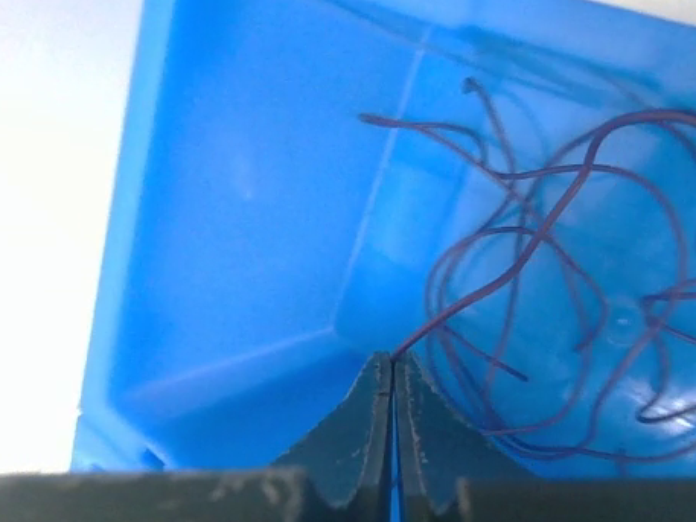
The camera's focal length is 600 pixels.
**Could you estimate how far the point at (360, 408) is from the camera?
a: 102 millimeters
b: 64 millimeters
c: 26 millimeters
d: 41 millimeters**
a

**If you measured from the camera, how much farther would the point at (332, 209) be than the point at (695, 422)?
a: 51 millimeters
b: 75 millimeters**
a

**Determine the distance from the point at (457, 186) to the point at (661, 149).
a: 117 millimeters
b: 73 millimeters
c: 45 millimeters**
b

**distance from camera to the point at (661, 149)?
a: 181 millimeters
b: 114 millimeters
c: 72 millimeters
d: 45 millimeters**
a

**What's the z-distance of the point at (402, 387) from the camera?
a: 113 millimeters
b: 65 millimeters
c: 198 millimeters
d: 37 millimeters**
a

**Does the gap between the lens and the point at (457, 186) exceed 100 millimeters?
a: No
b: Yes**
b

**Estimate depth: the point at (410, 67).
a: 155 millimeters
b: 227 millimeters**
b

**What's the straight distance from the point at (695, 422) over to the point at (332, 209)?
a: 299 millimeters
b: 148 millimeters
c: 605 millimeters**
b

